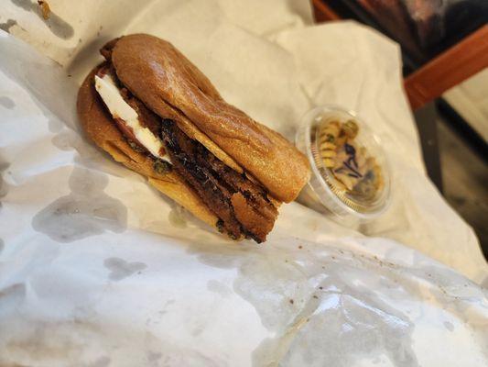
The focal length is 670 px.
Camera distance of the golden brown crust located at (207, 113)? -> 38.7 cm.
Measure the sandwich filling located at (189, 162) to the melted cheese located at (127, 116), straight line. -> 4.5 cm.
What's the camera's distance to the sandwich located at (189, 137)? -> 39.6 cm.
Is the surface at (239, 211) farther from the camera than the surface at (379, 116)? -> No.
